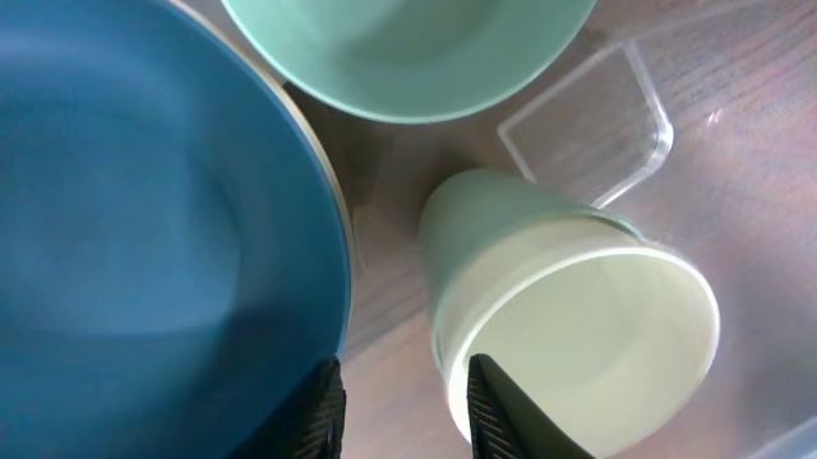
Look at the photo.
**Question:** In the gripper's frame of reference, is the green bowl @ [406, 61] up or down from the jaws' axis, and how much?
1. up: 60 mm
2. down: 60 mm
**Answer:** 1. up: 60 mm

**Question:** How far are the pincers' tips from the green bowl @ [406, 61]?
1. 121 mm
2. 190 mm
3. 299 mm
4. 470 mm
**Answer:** 1. 121 mm

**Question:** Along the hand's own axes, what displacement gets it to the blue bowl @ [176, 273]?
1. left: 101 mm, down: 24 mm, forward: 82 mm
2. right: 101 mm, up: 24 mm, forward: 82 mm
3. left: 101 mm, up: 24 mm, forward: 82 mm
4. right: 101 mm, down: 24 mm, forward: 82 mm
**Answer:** 1. left: 101 mm, down: 24 mm, forward: 82 mm

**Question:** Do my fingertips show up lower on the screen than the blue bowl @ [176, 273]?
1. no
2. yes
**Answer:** 2. yes

